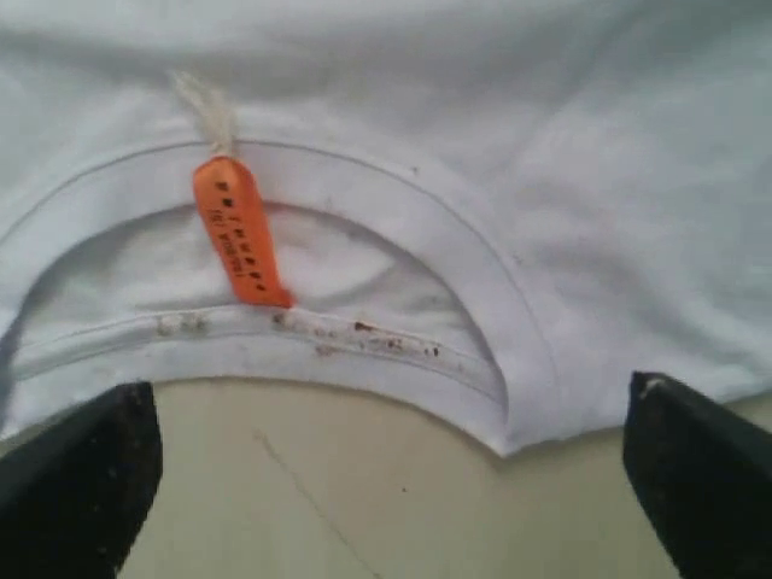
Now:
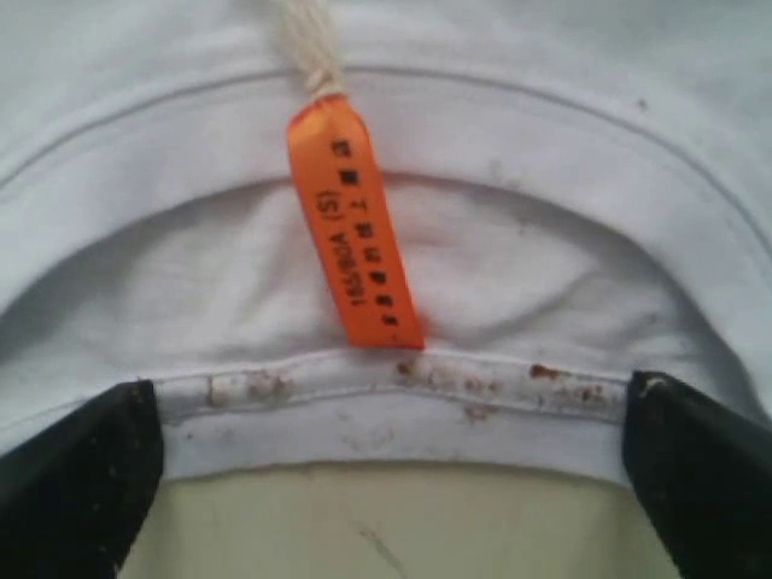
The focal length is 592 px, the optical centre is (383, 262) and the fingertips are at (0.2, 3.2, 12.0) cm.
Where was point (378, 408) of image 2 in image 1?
[263, 344]
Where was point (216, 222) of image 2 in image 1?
[168, 226]
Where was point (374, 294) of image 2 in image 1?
[249, 271]
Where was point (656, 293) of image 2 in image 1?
[433, 284]
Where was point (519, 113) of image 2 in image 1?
[342, 171]
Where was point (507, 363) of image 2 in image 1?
[339, 320]
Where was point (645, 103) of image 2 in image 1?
[417, 169]
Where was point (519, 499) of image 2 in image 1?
[357, 412]
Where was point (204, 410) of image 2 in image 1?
[156, 338]
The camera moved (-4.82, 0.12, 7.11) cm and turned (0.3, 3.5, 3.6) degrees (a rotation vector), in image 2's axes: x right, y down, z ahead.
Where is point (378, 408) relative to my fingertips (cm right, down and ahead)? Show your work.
In image 1: (263, 344)
Lens distortion: small
With the camera's turn undone = (263, 344) rotated by (-0.3, -3.5, -3.6) degrees = (230, 357)
Disparity in x = 230 − 378 = -148 px
Pixels from centre = 230 − 383 = -153 px
Depth = (focal length × move right − pixels from centre × move ahead) / disparity = (592 × (-4.82) − (-153) × 7.11) / (-148) = (-2853.44 − (-1087.83)) / (-148) = -1765.61 / (-148) = 11.9 cm
Right of the camera = (x − centre x) × depth / focal length = (378 − 383) × 11.9 / 592 = -0.1 cm
Down from the camera = (y − centre y) × depth / focal length = (408 − 262) × 11.9 / 592 = 2.9 cm
From the fingertips = (right, down, depth) − fingertips = (-0.1, 2.9, 11.9) − (0.2, 3.2, 12.0) = (-0.3, -0.3, -0.1) cm
Between the fingers? yes
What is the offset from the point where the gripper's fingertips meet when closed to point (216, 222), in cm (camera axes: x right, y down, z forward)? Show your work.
In image 1: (168, 226)
Lens distortion: small
With the camera's turn undone = (168, 226) rotated by (-0.3, -3.5, -3.6) degrees = (124, 243)
Disparity in x = 124 − 216 = -92 px
Pixels from centre = 124 − 383 = -259 px
Depth = (focal length × move right − pixels from centre × move ahead) / disparity = (592 × (-4.82) − (-259) × 7.11) / (-92) = (-2853.44 − (-1841.49)) / (-92) = -1011.95 / (-92) = 11.0 cm
Right of the camera = (x − centre x) × depth / focal length = (216 − 383) × 11.0 / 592 = -3.1 cm
Down from the camera = (y − centre y) × depth / focal length = (222 − 262) × 11.0 / 592 = -0.7 cm
From the fingertips = (right, down, depth) − fingertips = (-3.1, -0.7, 11.0) − (0.2, 3.2, 12.0) = (-3.3, -3.9, -1.0) cm
Between the fingers? no
